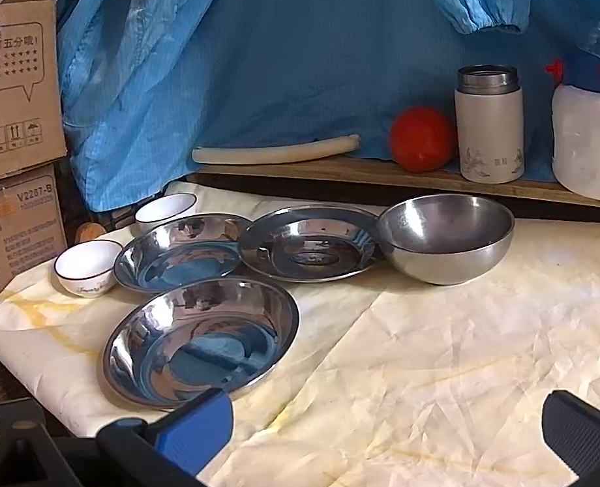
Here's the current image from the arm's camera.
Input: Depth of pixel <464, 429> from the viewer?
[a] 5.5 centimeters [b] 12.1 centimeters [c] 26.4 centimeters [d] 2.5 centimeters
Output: c
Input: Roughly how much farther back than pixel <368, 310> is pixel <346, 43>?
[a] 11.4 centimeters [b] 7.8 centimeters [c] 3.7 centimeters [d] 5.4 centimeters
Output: a
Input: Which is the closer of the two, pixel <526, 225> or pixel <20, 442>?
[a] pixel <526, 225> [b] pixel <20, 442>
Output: b
